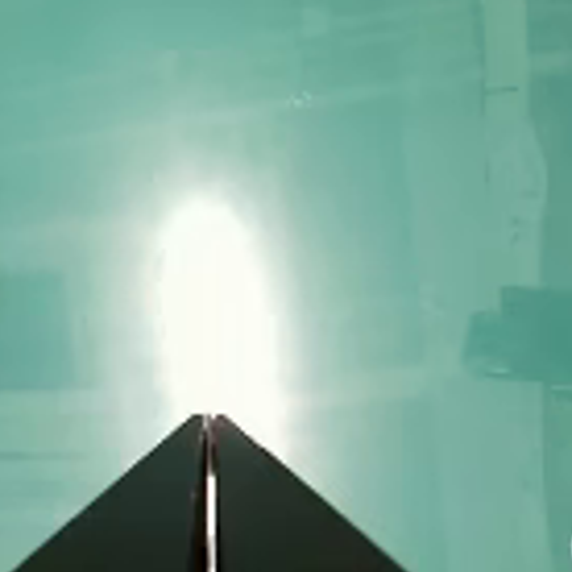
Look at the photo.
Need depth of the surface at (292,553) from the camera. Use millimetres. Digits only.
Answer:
113
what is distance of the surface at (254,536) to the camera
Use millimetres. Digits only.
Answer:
121
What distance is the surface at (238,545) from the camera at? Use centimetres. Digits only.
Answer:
12.3
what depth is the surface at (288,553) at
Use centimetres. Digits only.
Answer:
11.3
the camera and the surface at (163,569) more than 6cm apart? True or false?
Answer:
True.
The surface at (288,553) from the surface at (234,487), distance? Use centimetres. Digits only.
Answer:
2.6
